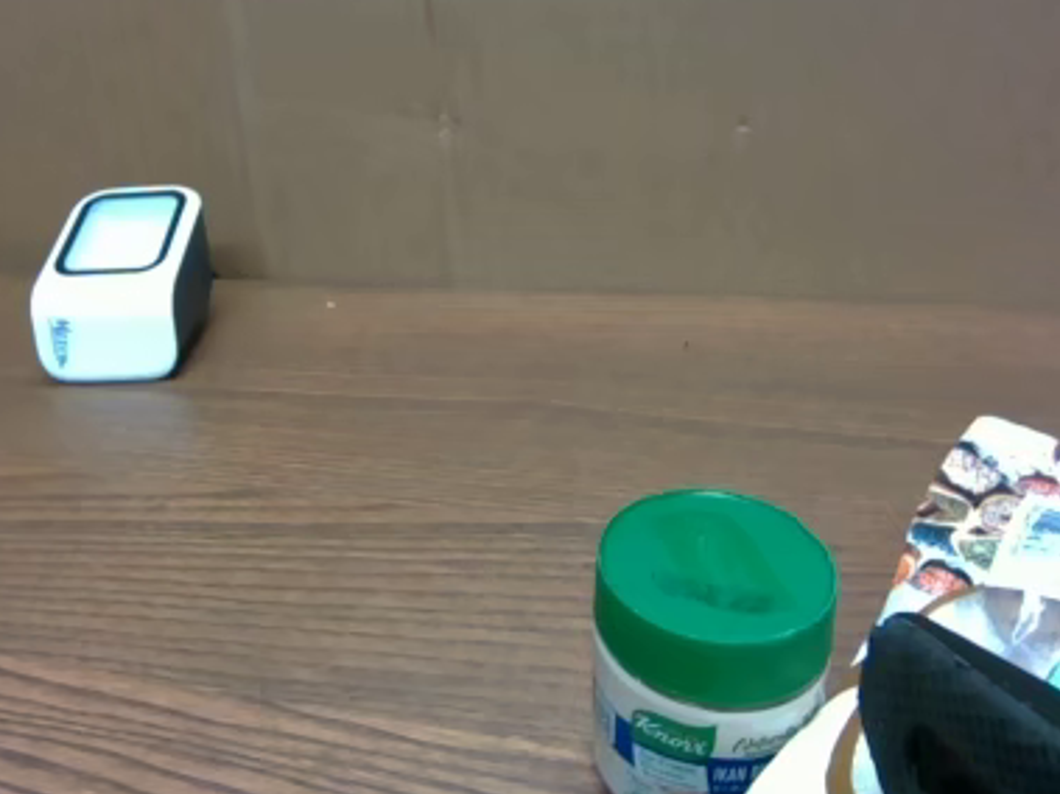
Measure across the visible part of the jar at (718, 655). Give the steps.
True size ≈ 6.1 cm
Edges: (594, 655), (829, 655)
Size in the image = 829 − 594 = 235 px
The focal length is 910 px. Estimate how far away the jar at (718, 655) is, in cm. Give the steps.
Distance from the camera = focal length × true size ÷ size in the image = 910 × 6.1 ÷ 235 = 23.6 cm
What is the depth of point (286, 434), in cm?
48.7
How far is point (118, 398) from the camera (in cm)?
54.1
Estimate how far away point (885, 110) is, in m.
0.535
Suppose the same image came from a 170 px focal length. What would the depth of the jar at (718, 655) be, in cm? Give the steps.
Distance from the camera = focal length × true size ÷ size in the image = 170 × 6.1 ÷ 235 = 4.4 cm
